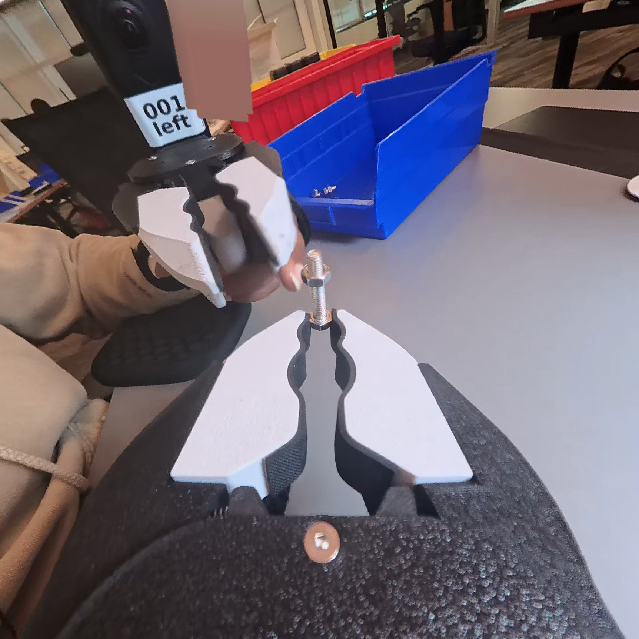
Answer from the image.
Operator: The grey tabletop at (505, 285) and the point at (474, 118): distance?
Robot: 298mm
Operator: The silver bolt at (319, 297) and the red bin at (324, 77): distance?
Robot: 764mm
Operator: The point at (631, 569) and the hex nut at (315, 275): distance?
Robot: 177mm
